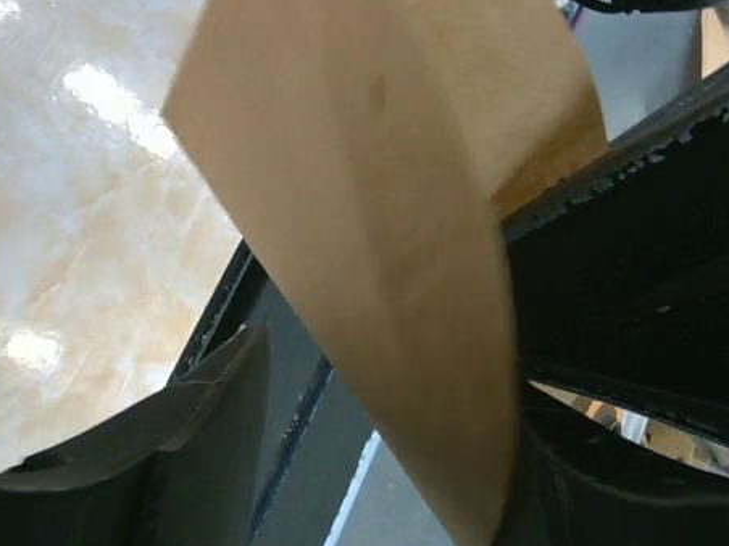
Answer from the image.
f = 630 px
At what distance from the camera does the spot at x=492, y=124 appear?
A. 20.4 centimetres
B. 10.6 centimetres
B.
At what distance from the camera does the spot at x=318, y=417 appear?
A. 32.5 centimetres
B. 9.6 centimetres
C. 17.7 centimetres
A.
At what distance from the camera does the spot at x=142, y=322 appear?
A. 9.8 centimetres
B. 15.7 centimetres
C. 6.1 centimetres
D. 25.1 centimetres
D.
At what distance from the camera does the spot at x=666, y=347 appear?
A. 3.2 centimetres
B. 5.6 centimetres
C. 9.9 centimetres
C.
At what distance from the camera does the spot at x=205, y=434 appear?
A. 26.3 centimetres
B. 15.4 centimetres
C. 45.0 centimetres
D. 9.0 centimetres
D.
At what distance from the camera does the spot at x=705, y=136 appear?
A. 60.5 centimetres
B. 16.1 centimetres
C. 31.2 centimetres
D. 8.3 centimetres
D.
